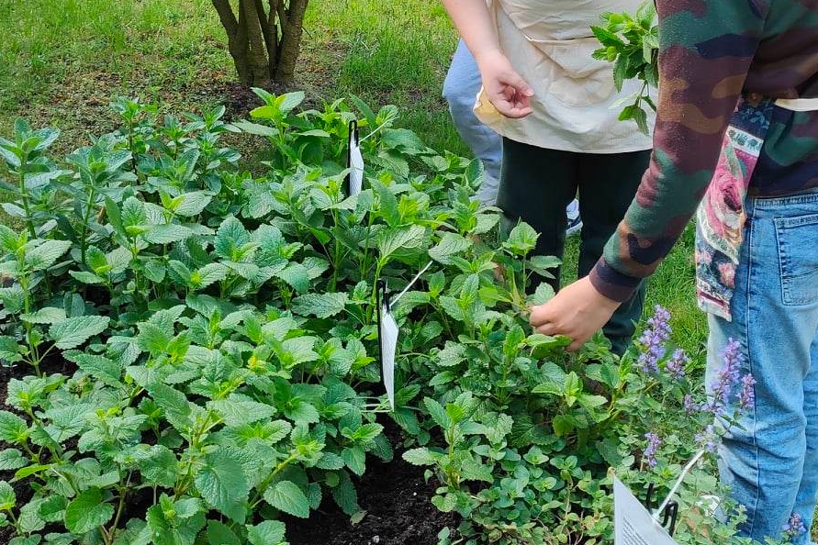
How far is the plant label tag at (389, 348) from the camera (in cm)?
200.8
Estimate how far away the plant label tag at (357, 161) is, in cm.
255.1
